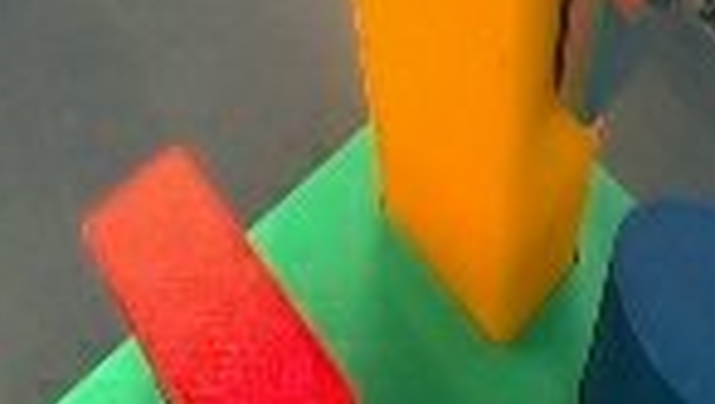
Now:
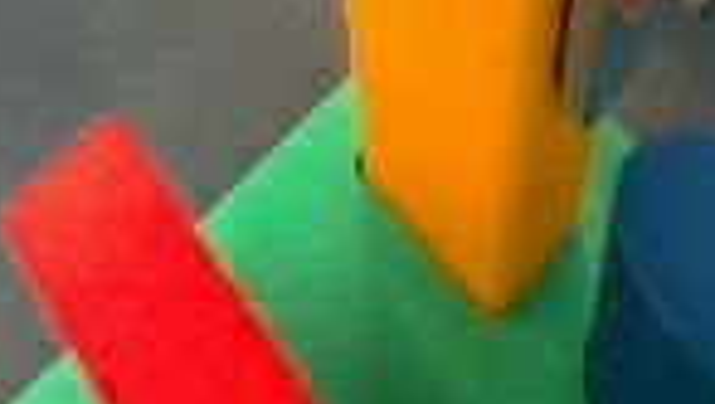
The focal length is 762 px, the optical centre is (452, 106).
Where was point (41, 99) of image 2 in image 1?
[81, 89]
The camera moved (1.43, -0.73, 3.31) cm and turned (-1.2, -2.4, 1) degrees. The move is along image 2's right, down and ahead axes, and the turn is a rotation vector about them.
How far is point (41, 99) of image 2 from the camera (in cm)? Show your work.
Same point in image 1: (81, 89)
Lens distortion: small
Corrected for the turn = (81, 89) rotated by (1.2, 2.4, -1) degrees = (119, 80)
Shift in x = 119 − 41 = 78 px
Pixels from centre = 119 − 452 = -333 px
Depth = (focal length × move right − pixels from centre × move ahead) / shift = (762 × 1.43 − (-333) × 3.31) / 78 = (1089.66 − (-1102.23)) / 78 = 2191.89 / 78 = 28.1 cm
